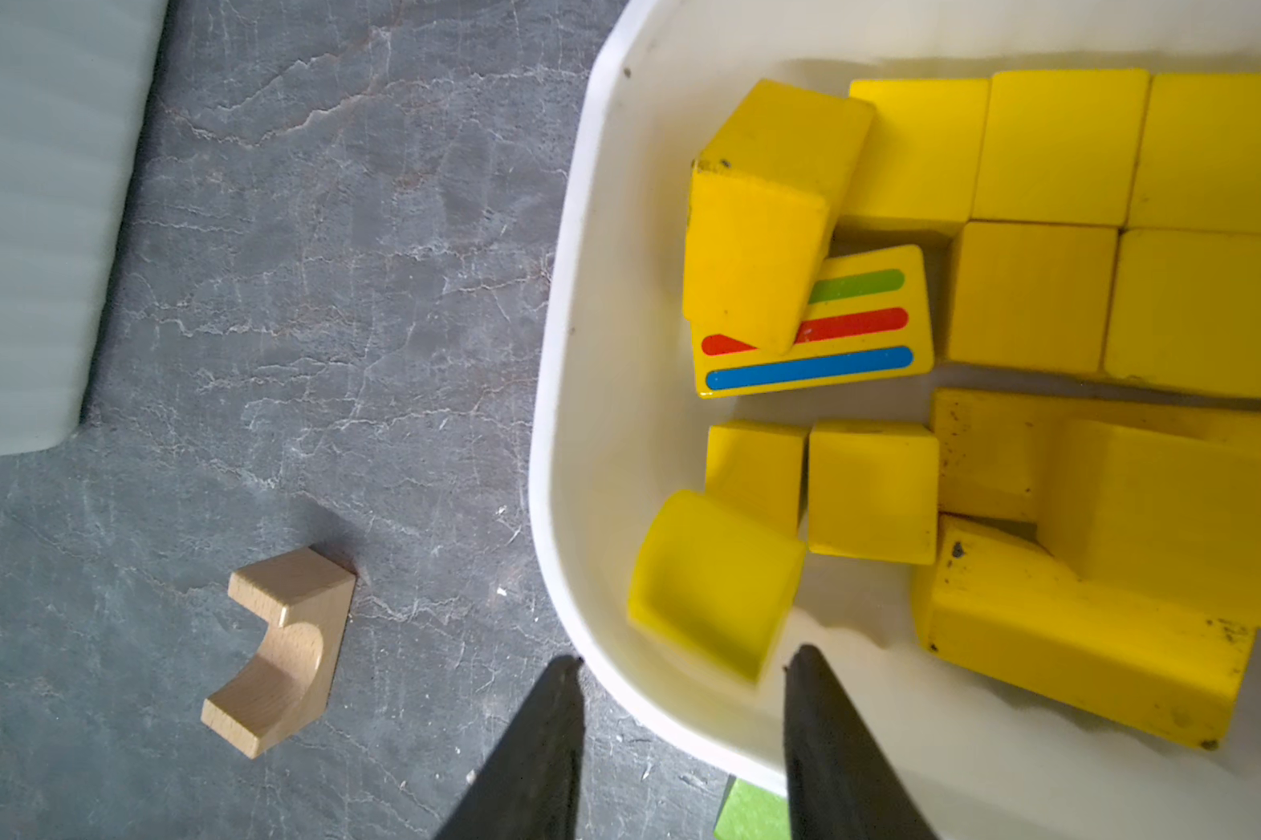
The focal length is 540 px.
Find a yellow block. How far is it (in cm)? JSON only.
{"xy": [778, 160], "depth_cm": 11.1}
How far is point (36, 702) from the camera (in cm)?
28.4
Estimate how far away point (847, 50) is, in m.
0.137
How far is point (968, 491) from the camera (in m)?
0.133
